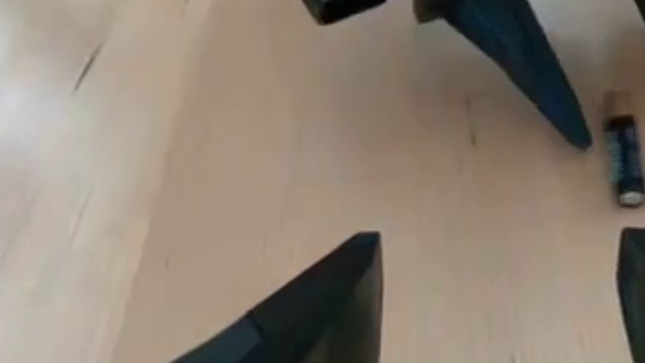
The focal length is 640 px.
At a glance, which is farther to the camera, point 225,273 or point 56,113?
point 56,113

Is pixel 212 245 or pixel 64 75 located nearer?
pixel 212 245

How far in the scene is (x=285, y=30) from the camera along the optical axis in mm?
281

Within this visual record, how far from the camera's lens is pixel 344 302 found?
7.8cm

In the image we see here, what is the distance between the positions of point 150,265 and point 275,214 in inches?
1.71

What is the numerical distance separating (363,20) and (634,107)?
0.12 m

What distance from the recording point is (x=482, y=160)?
21.3cm

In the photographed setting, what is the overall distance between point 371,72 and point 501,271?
0.331ft

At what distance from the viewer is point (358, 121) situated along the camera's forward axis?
0.784 ft

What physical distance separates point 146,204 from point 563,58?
16.2cm

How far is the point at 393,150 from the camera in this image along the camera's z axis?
22.6cm

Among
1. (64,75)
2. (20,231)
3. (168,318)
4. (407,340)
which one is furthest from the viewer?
(64,75)

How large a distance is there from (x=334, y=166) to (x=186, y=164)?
57 mm

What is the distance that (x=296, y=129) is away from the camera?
0.802 feet

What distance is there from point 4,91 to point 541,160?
0.757 ft

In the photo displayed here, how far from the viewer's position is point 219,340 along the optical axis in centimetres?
7.1

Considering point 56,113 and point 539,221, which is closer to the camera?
point 539,221

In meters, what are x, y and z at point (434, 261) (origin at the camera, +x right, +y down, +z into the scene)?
(0.035, 0.025, 0.197)

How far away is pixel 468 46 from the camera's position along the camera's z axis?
24.8cm

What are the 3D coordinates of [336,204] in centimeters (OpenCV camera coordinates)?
(0.6, 0.8, 21.9)

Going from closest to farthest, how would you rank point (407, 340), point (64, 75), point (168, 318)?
1. point (407, 340)
2. point (168, 318)
3. point (64, 75)

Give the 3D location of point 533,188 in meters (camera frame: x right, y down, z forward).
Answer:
(0.069, 0.002, 0.202)

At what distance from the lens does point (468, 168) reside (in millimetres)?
213
